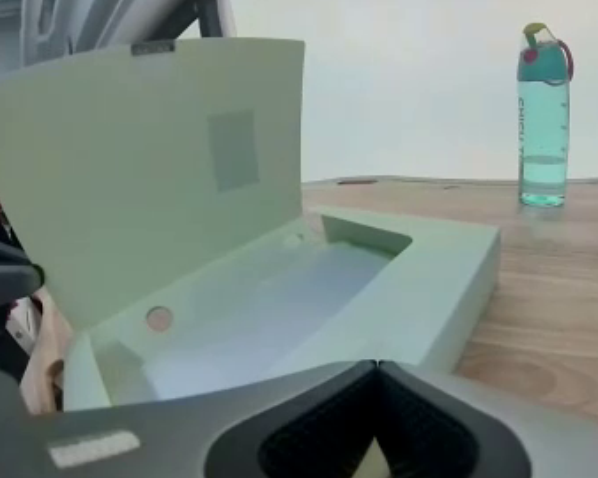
For this image, determine the depth of the spot at (501, 197). (Unit: centimetres) Just the number.
=> 36.1
Say the depth of the spot at (579, 154). (Unit: centimetres) Just the number.
=> 47.7
Depth reading at the spot at (485, 377)? (Unit: centimetres) Just the number.
=> 13.1
What distance is the spot at (321, 61) from the camera at? (Unit: centimetres) Just the number.
=> 93.5
